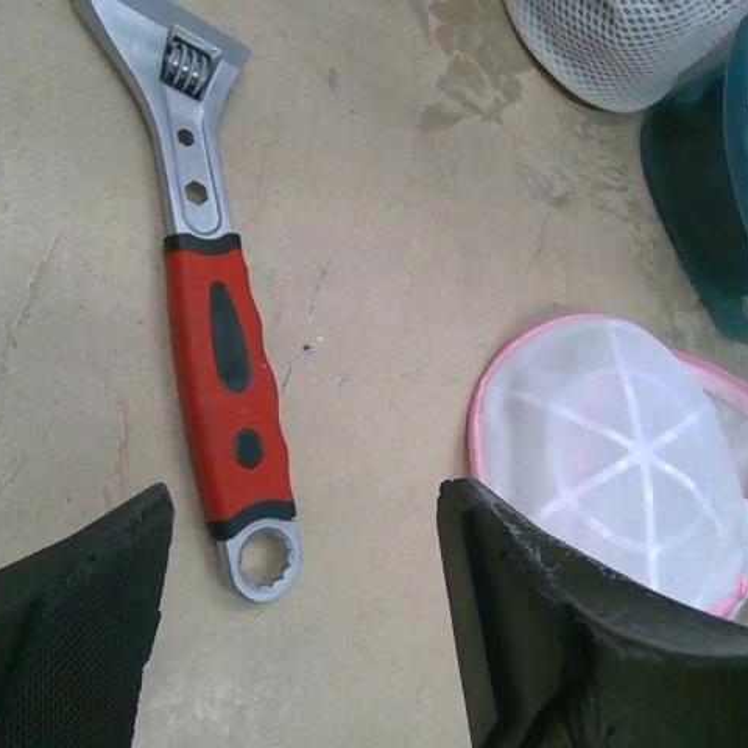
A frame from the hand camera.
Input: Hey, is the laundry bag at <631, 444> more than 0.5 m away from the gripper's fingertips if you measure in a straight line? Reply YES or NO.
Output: NO
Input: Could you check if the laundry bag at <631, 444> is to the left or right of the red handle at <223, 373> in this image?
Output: right
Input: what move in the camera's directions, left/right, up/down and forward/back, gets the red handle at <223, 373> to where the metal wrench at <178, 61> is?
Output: left by 0.018 m, up by 0.114 m, forward by 0.006 m
